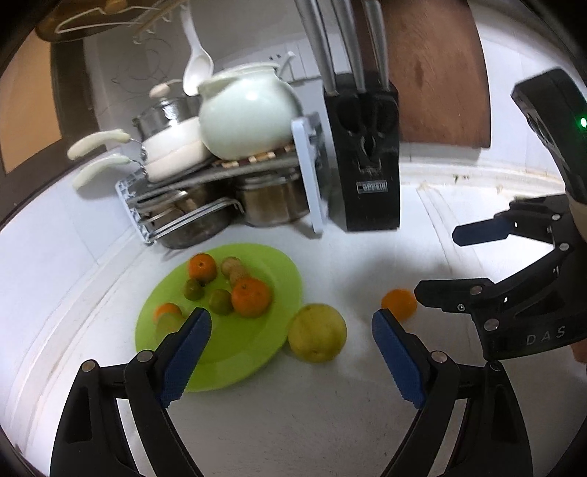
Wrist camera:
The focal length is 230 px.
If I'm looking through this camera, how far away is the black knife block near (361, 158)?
approx. 26.6 centimetres

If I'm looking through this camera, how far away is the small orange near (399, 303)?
approx. 18.5 centimetres

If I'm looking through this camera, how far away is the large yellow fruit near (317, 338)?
approx. 16.1 centimetres

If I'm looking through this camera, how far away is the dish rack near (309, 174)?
approx. 26.7 centimetres

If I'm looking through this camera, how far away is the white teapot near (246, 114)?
approx. 24.1 centimetres

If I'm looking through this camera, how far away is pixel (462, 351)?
approx. 14.6 centimetres

